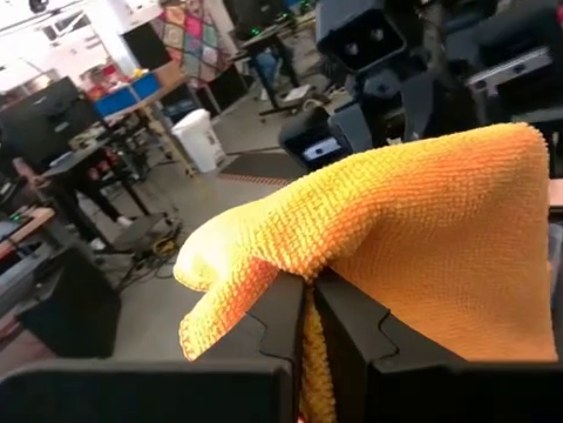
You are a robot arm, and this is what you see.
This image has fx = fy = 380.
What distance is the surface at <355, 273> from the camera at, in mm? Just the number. 111
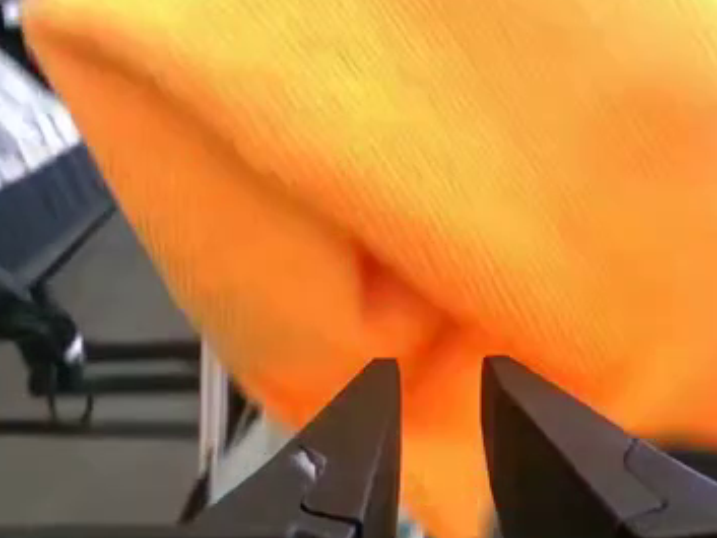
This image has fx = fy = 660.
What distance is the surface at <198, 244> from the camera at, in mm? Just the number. 135
